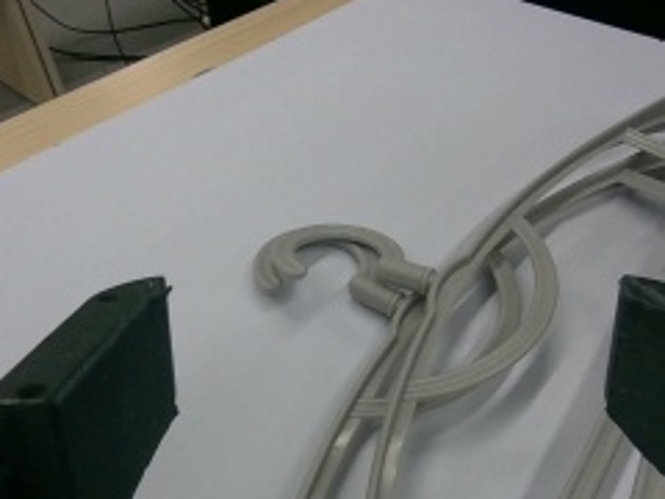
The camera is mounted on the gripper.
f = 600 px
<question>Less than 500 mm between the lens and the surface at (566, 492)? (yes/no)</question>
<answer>Yes</answer>
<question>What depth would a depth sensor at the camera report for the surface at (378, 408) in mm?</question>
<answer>246 mm</answer>
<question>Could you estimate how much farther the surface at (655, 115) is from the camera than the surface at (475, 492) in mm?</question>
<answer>111 mm</answer>
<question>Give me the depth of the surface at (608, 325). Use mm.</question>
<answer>285 mm</answer>
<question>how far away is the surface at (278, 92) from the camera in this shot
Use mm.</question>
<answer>447 mm</answer>
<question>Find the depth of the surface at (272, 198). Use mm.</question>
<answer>360 mm</answer>
